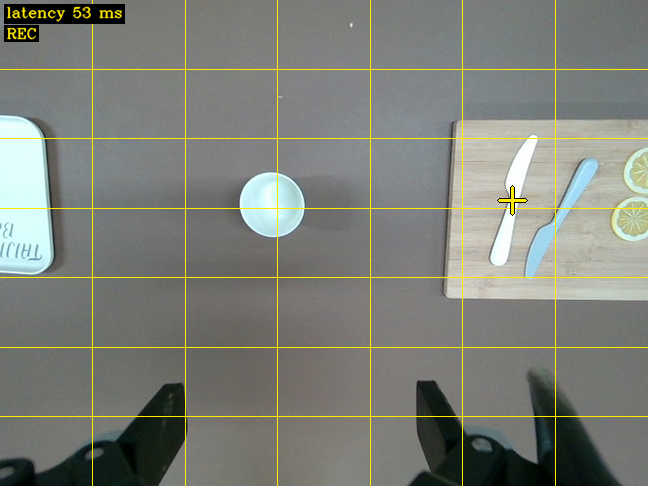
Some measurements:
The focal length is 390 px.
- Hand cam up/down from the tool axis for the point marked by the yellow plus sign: Up.
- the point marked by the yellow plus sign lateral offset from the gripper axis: Right by 0.258m.
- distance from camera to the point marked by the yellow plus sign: 0.511m.
